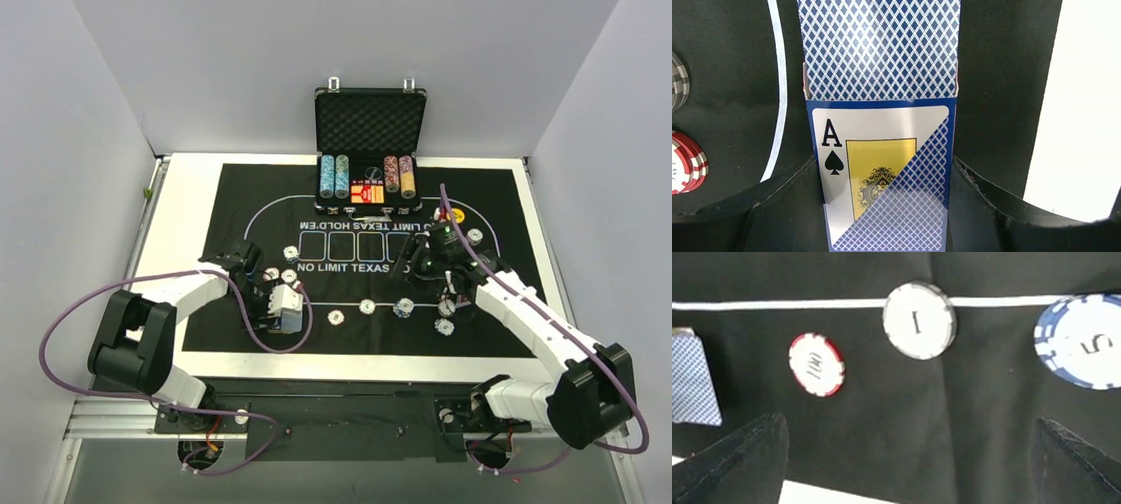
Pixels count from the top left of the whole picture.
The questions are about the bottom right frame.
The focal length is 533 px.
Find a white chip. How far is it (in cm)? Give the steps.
Location: (918, 319)
Edges: (918, 282), (918, 358)
Size in pixels = 358 - 282 = 76 px
Physical size ~ 4.0 cm
Depth = focal length * physical size / size in pixels = 533 * 4.0 / 76 = 28.1 cm
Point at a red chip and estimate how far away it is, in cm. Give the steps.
Location: (816, 364)
Edges: (797, 338), (835, 391)
Size in pixels = sqrt((835 - 797)**2 + (391 - 338)**2) = 65 px
Physical size ~ 4.0 cm
Depth = focal length * physical size / size in pixels = 533 * 4.0 / 65 = 32.8 cm
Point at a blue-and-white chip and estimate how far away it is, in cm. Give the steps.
Location: (1093, 341)
Edges: (1093, 295), (1093, 388)
Size in pixels = 388 - 295 = 93 px
Physical size ~ 3.9 cm
Depth = focal length * physical size / size in pixels = 533 * 3.9 / 93 = 22.4 cm
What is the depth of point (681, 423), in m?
0.419
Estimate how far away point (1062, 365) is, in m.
0.225
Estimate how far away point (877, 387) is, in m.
0.308
